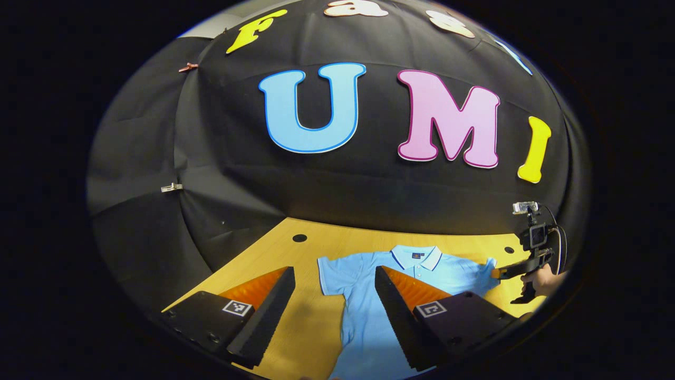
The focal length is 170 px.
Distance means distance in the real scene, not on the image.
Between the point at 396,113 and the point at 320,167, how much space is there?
281 mm

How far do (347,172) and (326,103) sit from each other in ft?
0.778

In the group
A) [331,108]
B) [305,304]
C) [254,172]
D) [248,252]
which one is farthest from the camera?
[254,172]

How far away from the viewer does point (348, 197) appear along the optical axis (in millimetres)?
543

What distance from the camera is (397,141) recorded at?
0.412 metres

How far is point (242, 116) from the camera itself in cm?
46.3

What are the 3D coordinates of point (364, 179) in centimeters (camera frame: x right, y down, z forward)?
(8.4, -5.1, 50.1)

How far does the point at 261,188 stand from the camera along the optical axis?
1.950 feet

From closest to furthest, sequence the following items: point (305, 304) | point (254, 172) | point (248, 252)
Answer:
point (305, 304)
point (248, 252)
point (254, 172)

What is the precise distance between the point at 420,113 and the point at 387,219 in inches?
15.68

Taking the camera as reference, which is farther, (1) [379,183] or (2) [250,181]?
(2) [250,181]

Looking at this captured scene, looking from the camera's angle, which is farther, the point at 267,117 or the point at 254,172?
the point at 254,172

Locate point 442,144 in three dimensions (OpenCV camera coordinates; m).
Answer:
(0.290, -0.156, 0.377)

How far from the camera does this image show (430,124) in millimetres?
361

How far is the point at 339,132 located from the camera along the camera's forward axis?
42.7 centimetres

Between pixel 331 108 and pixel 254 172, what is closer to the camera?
pixel 331 108

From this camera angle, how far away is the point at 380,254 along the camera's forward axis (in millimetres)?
483

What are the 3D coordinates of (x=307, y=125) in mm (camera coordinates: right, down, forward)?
(-82, -221, 437)

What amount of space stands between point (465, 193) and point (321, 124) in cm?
50.8

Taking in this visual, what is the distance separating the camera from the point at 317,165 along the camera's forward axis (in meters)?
0.503

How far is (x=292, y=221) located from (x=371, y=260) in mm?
381

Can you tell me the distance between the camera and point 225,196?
609 mm

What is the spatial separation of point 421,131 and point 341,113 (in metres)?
0.219
